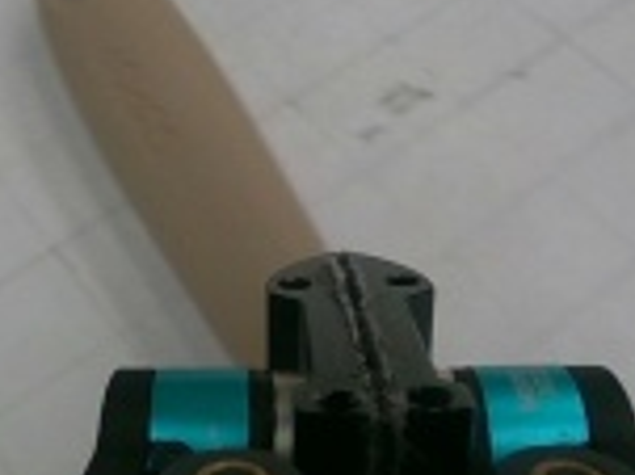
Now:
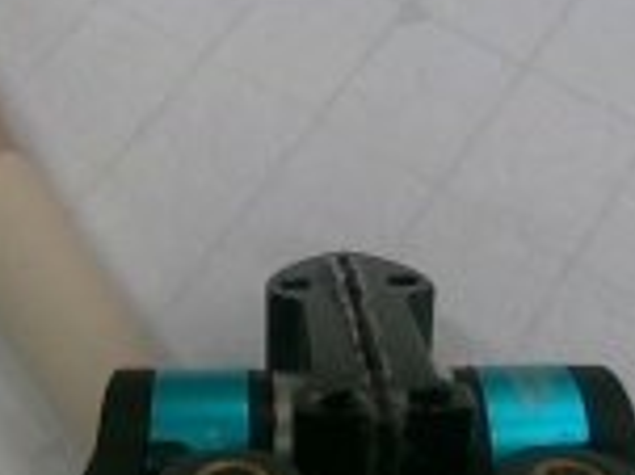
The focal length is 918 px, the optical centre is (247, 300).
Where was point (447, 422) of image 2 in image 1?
on the gripper
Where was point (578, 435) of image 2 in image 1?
on the gripper
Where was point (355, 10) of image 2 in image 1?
out of view
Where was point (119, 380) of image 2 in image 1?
on the gripper
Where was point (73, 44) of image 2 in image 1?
out of view
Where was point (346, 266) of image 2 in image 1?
on the gripper
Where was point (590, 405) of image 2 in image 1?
on the gripper
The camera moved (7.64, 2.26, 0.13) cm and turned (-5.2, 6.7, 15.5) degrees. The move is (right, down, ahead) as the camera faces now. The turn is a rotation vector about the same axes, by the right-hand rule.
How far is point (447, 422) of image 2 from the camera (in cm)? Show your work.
Same point in image 1: it moves with the camera, so can't triangulate
Depth ≈ 7.0 cm
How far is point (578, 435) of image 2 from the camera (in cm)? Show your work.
Same point in image 1: it moves with the camera, so can't triangulate
Depth ≈ 7.1 cm
